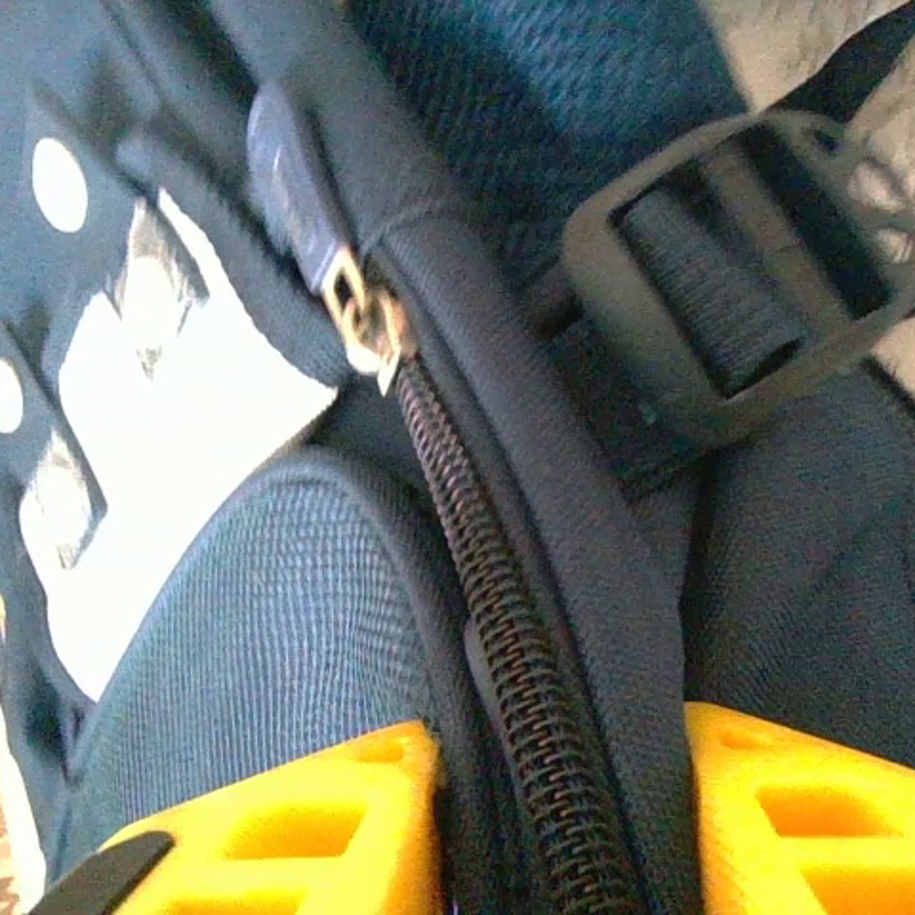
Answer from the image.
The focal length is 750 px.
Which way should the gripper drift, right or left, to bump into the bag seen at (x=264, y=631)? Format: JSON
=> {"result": "left"}
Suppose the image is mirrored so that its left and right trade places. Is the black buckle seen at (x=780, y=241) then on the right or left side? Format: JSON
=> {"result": "left"}
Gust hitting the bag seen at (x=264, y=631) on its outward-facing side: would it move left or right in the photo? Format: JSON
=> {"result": "right"}
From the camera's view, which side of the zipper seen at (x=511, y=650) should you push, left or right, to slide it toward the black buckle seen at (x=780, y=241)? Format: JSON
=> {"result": "left"}
